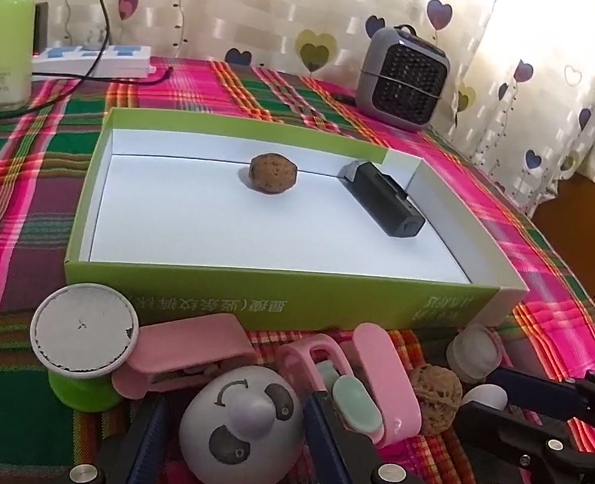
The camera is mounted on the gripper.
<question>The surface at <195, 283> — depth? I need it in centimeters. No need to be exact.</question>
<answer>12 centimeters, roughly.</answer>
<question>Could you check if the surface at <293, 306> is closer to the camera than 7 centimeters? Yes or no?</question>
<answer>No</answer>
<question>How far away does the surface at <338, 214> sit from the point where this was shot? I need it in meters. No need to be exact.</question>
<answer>0.24 meters from the camera.</answer>
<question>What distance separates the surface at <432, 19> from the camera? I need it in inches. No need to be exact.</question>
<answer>Estimated at 24 inches.</answer>
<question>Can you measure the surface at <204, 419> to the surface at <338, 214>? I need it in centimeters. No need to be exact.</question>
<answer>It comes to 17 centimeters.</answer>
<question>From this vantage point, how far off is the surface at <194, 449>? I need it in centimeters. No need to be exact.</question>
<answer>I'd estimate 9 centimeters.</answer>
